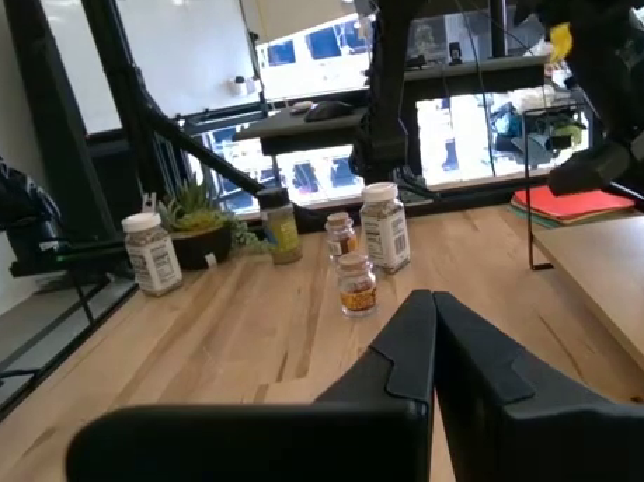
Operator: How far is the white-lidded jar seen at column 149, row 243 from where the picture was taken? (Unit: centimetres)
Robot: 58.3
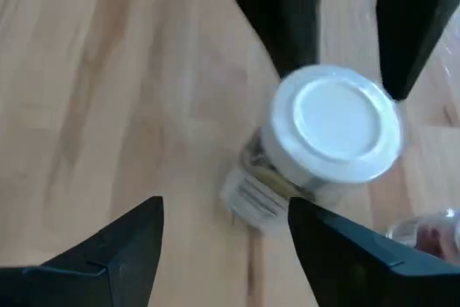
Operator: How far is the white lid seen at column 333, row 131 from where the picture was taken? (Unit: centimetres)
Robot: 9.3
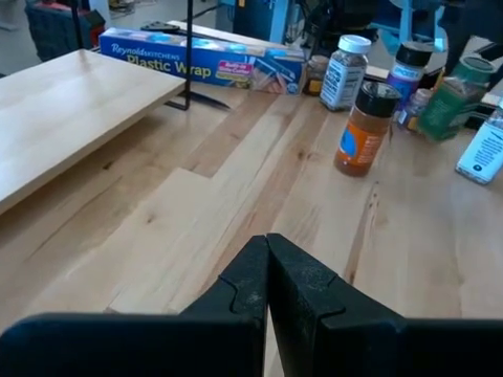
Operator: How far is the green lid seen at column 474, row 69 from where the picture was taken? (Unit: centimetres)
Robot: 39.7
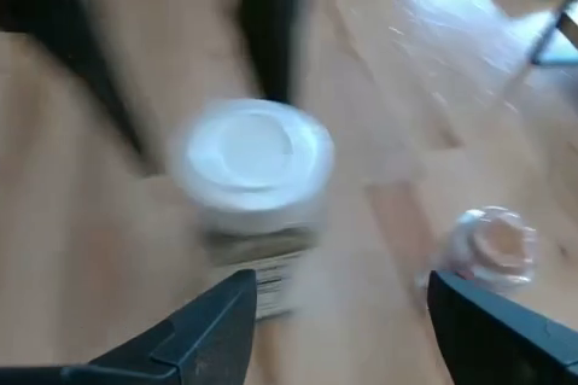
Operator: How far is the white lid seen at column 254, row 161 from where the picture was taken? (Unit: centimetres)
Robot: 11.6
